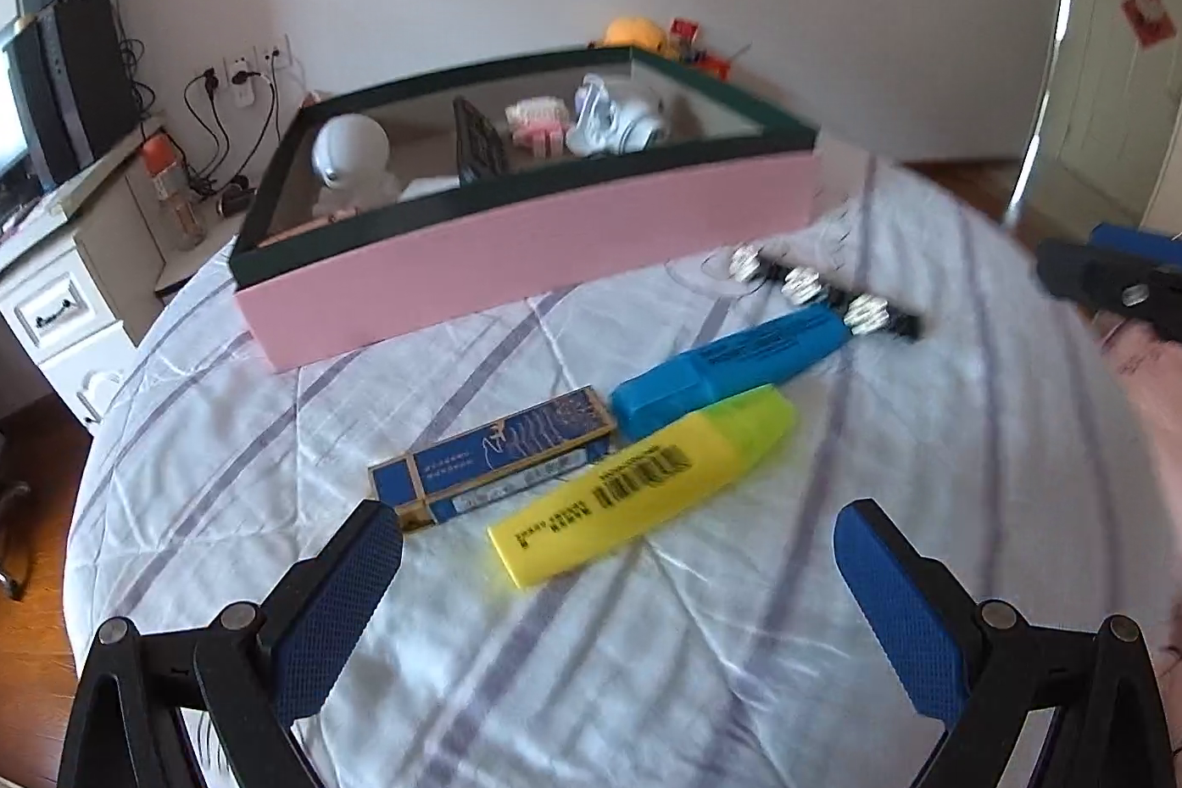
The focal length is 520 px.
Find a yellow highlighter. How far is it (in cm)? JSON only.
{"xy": [643, 487], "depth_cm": 14.7}
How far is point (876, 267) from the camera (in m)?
0.243
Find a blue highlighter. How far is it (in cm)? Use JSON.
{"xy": [731, 363], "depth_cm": 18.2}
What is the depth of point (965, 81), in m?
1.767
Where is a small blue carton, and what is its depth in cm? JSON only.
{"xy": [494, 464], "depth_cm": 15.4}
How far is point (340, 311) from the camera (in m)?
0.196
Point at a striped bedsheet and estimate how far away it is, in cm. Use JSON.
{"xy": [626, 710], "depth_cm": 10.9}
